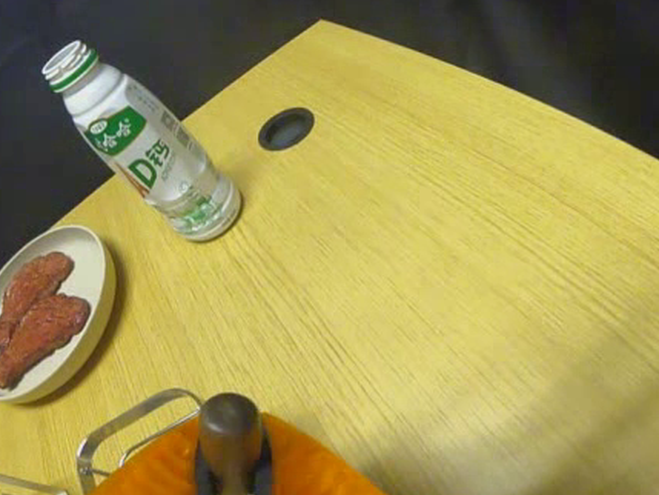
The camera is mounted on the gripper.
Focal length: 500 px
I'd like the distance from the camera to the spoon located at (231, 429).
[A] 6.9 cm
[B] 10.6 cm
[C] 4.4 cm
B
Give the depth of the plastic bottle located at (146, 143) relative to the camera.
[A] 31.7 cm
[B] 101.1 cm
[C] 56.6 cm
[D] 17.7 cm
A
What's the distance from my viewpoint to the surface at (0, 471)?
[A] 32.1 cm
[B] 45.6 cm
[C] 92.3 cm
[D] 64.9 cm
A
Which has the lower depth value, the surface at (484, 157) or the wooden table located at (501, 323)?
[A] the surface at (484, 157)
[B] the wooden table located at (501, 323)
B
Report the point-to-point distance between the wooden table located at (501, 323) and the plastic bottle located at (146, 143).
[A] 25.7 cm
[B] 12.0 cm
[C] 5.6 cm
A
Give the 3D distance separating the surface at (338, 401) and the spoon located at (231, 429).
[A] 4.8 cm
[B] 17.2 cm
[C] 2.5 cm
[D] 9.1 cm
B
I'd like the distance from the camera to the surface at (103, 349).
[A] 37.0 cm
[B] 63.0 cm
[C] 21.7 cm
A
The surface at (338, 401) vs the surface at (334, 20), which is nearer the lens?
[A] the surface at (338, 401)
[B] the surface at (334, 20)
A
